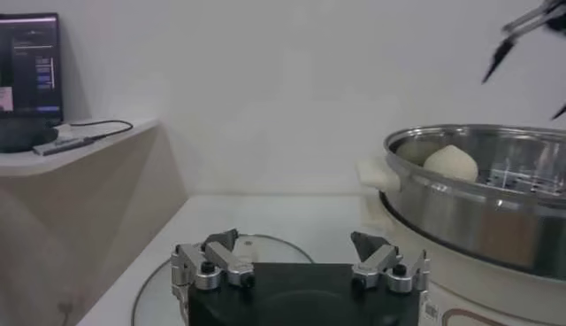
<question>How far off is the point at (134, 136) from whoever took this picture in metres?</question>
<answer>Roughly 0.766 metres.</answer>
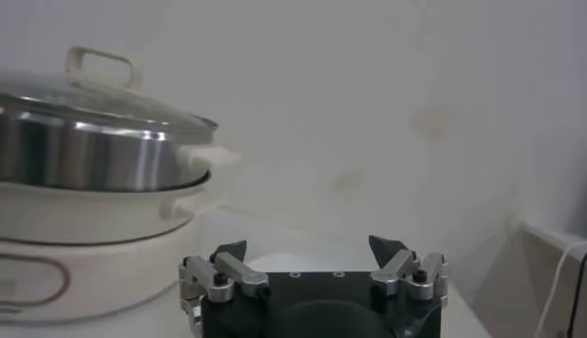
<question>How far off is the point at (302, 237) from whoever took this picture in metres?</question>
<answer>Roughly 0.693 metres.</answer>
